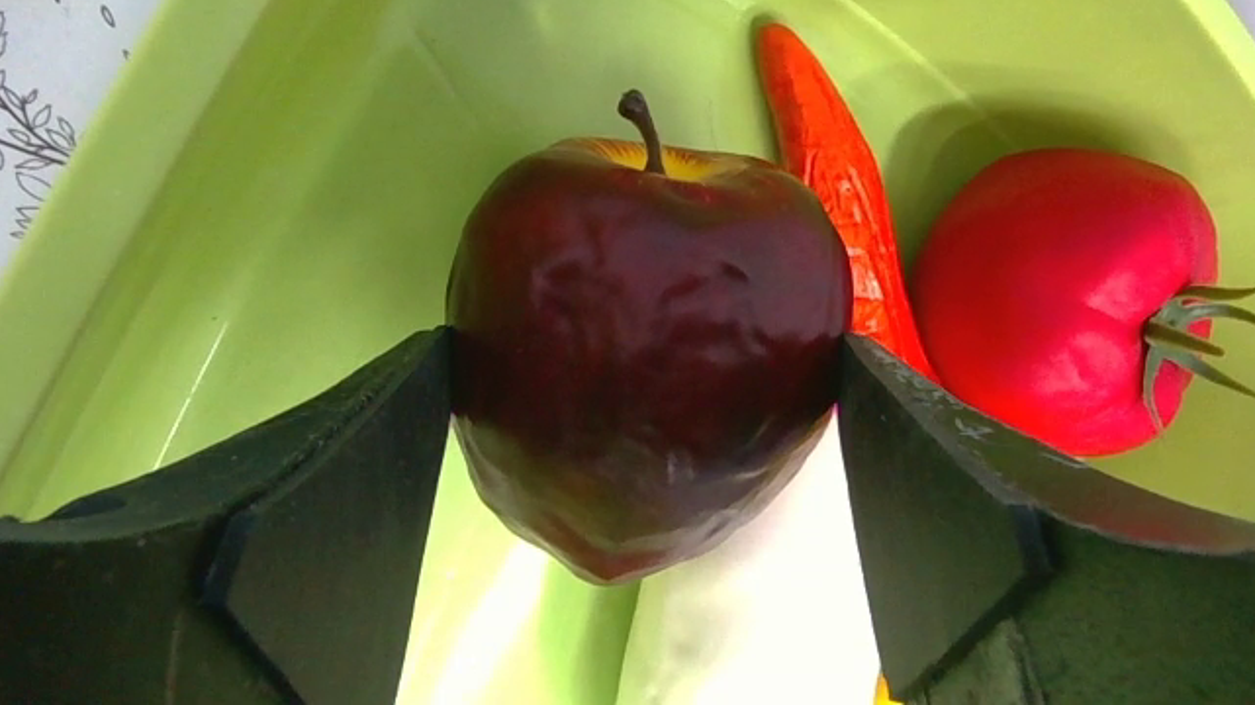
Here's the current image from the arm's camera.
(1) If the dark maroon apple were nudged slightly to the left from the camera's view, would the dark maroon apple and the red tomato seen at (x=1068, y=253) end up further apart or closer together?
Solution: further apart
(2) If the camera were level and pointing due south, would the orange-red carrot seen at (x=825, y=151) be toward the west or east?
Solution: west
(3) Which statement about distance from the camera is false: the dark maroon apple is nearer or the orange-red carrot is nearer?
Solution: the orange-red carrot is nearer
(4) If my eyes are on the orange-red carrot and I'm where the camera is, should I glance left or right to spot the red tomato seen at (x=1068, y=253)?
Solution: right
